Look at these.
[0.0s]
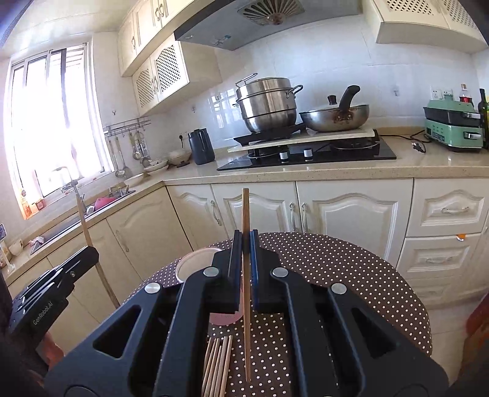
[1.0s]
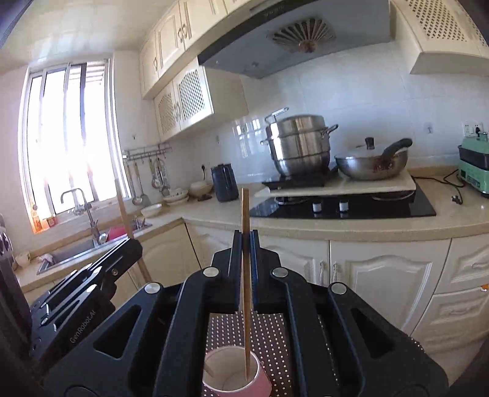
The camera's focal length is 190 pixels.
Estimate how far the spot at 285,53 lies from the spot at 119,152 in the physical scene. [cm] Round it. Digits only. 138
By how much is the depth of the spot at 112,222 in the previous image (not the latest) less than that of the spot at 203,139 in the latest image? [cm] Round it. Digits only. 82
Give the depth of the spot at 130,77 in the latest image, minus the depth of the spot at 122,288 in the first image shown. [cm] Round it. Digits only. 47
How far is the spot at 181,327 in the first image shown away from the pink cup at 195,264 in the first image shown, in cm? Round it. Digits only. 25
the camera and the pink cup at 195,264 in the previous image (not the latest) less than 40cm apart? yep
